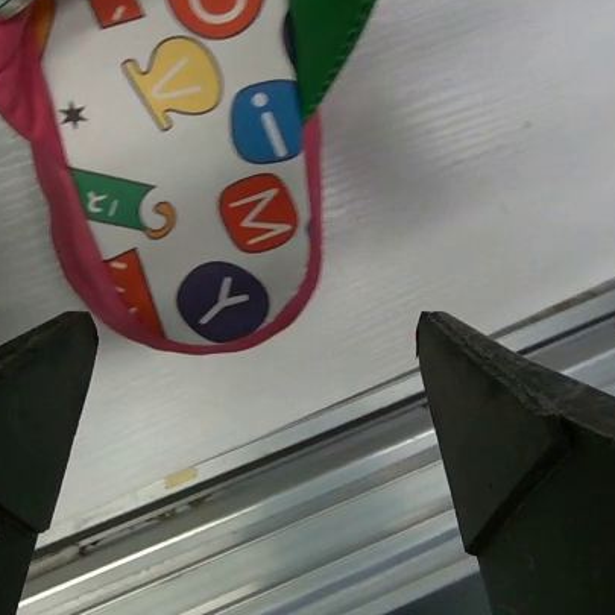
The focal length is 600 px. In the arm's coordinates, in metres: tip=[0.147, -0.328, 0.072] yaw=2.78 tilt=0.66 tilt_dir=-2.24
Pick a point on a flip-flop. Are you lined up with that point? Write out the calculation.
Flip-flop: at (163, 79)
Spot straight below the gripper: (237, 291)
Offset right in the picture ~ -0.017 m
Offset up in the picture ~ 0.060 m
Picture right, in the arm's axes = (cos(yaw), sin(yaw)) = (cos(2.78), sin(2.78)) = (-0.935, 0.354)
Picture up, in the arm's axes = (-sin(yaw), cos(yaw)) = (-0.354, -0.935)
Move = offset right * picture right + offset up * picture up = -0.017 * (-0.935, 0.354) + 0.060 * (-0.354, -0.935) = (-0.005, -0.062) m
Target = tip + move = (0.147, -0.328) + (-0.005, -0.062) = (0.142, -0.390) m
Distance to move = sqrt((-0.005)**2 + (-0.062)**2) = 0.062 m
Lined up (within 0.02 m)? 0.062 >= 0.02, so no
